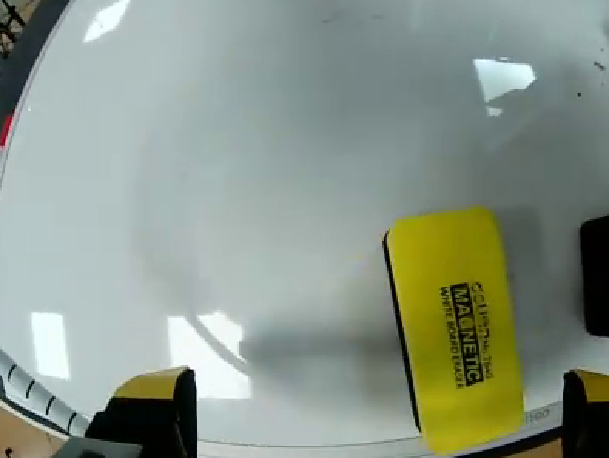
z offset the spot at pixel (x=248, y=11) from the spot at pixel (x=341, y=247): 4.1 cm
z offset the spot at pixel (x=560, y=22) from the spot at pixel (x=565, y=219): 2.5 cm
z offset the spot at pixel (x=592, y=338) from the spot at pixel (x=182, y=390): 3.1 cm
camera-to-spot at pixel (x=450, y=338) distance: 11.9 cm
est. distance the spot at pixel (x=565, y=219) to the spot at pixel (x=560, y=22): 18.6 cm
